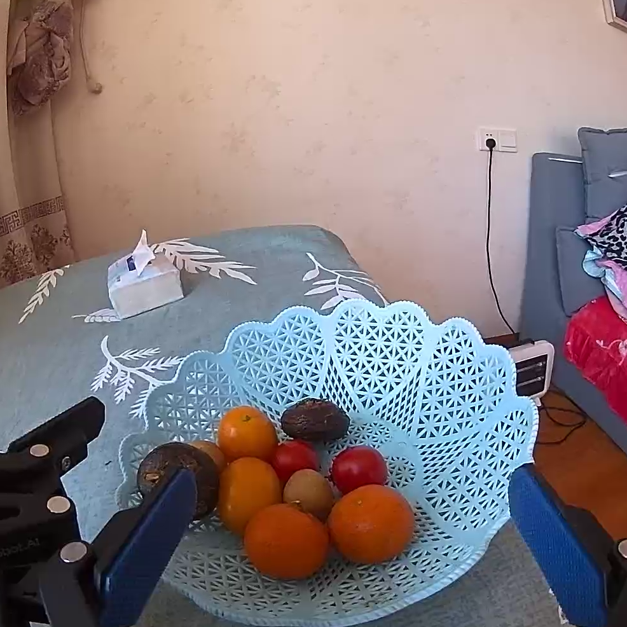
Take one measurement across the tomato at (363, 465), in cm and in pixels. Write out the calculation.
Actual size ≈ 2.8 cm
Edge pixels: (330, 474), (384, 461)
Size in pixels = √((384 − 330)² + (474 − 461)²) = 56 px
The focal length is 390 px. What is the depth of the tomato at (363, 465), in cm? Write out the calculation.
Distance = focal length × actual size ÷ size in pixels = 390 × 2.8 ÷ 56 = 19.5 cm
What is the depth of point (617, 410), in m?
1.071
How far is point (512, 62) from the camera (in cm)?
106.5
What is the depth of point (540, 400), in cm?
134.9
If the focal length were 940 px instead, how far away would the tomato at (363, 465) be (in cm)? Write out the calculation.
Distance = focal length × actual size ÷ size in pixels = 940 × 2.8 ÷ 56 = 47.0 cm
